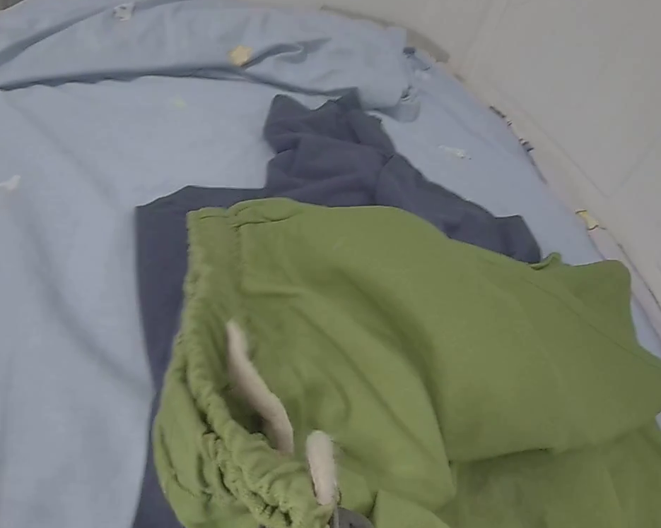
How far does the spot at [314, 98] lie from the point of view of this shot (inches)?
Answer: It's about 19.4 inches away.
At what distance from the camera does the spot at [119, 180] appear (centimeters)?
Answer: That's 27.9 centimeters.
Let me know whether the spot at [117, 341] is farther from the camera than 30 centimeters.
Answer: no
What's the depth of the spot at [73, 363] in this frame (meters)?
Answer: About 0.168 meters from the camera.
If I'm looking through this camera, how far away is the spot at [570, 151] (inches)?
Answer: The spot at [570, 151] sits about 22.6 inches away.
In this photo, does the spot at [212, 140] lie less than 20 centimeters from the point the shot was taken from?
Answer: no
